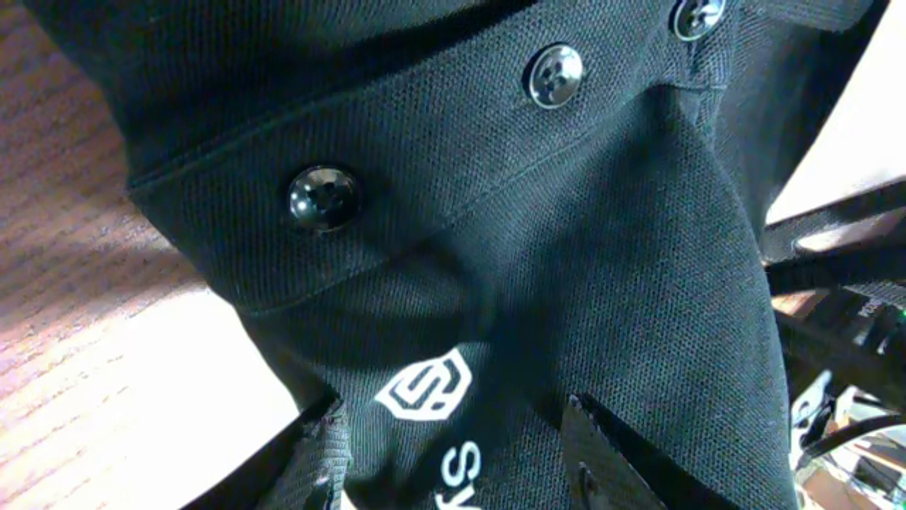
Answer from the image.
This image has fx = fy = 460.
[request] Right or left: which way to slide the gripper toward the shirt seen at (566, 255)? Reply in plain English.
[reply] For alignment with the shirt seen at (566, 255), the direction of travel is right.
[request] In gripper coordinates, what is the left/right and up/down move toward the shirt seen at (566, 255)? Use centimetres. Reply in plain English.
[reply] The in-plane displacement from the gripper axis to the shirt seen at (566, 255) amounts to 2.6 cm right and 2.7 cm up.
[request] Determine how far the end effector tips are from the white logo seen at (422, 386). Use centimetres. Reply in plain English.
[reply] From the fingertips, the distance to the white logo seen at (422, 386) comes to 0.9 cm.
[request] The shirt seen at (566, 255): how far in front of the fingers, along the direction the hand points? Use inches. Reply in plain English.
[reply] The approach-axis offset between the TCP and the shirt seen at (566, 255) is 0.8 in.
